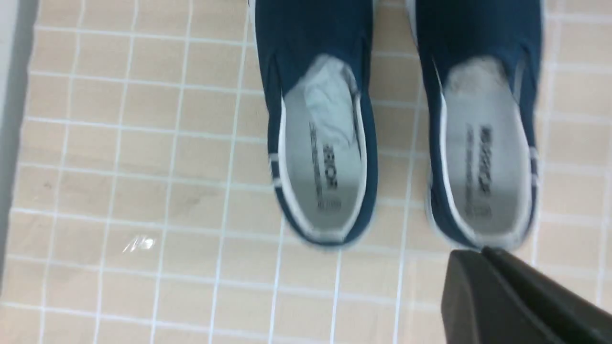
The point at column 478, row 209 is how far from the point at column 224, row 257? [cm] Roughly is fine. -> About 20 cm.
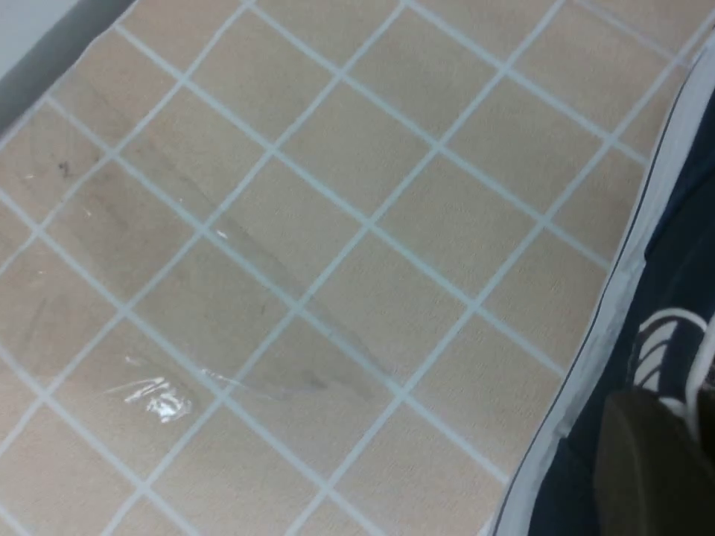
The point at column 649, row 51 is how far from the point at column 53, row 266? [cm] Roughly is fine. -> About 23 cm.
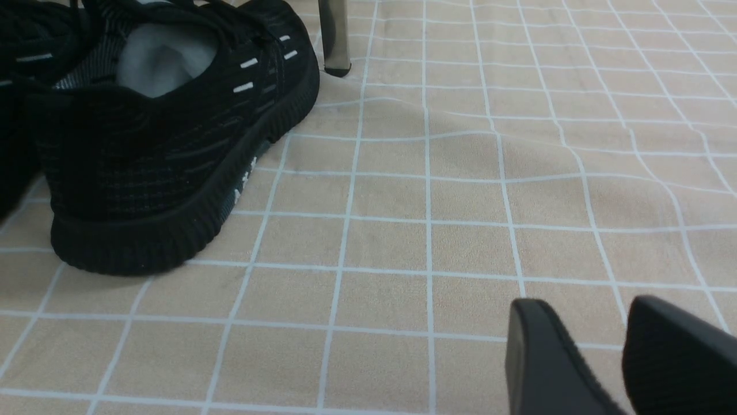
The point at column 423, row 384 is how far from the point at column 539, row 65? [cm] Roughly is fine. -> About 33 cm.
